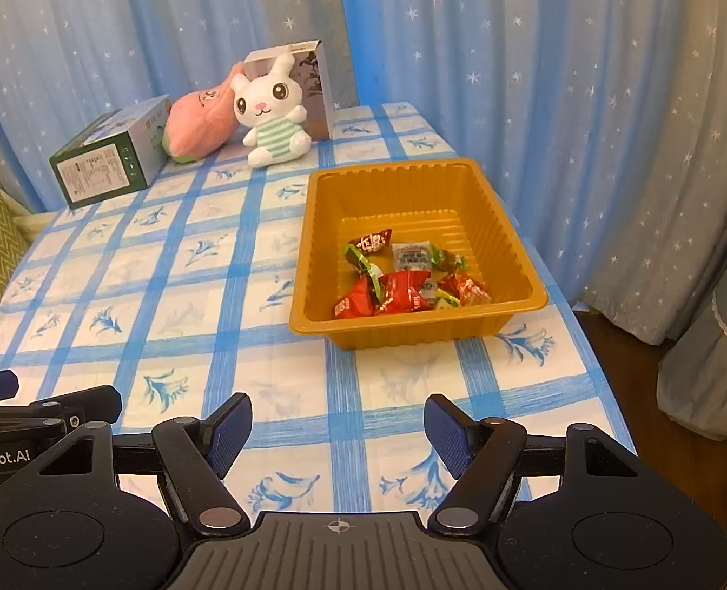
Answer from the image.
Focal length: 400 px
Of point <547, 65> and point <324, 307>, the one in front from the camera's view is point <324, 307>.
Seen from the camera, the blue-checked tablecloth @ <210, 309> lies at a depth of 44.4 centimetres.
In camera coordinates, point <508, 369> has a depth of 35.0 centimetres.
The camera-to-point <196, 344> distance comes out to 40.7 centimetres.
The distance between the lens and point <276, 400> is 35.1 centimetres.
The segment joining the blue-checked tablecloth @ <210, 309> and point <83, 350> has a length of 17.9 centimetres.
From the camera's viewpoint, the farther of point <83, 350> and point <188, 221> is point <188, 221>.
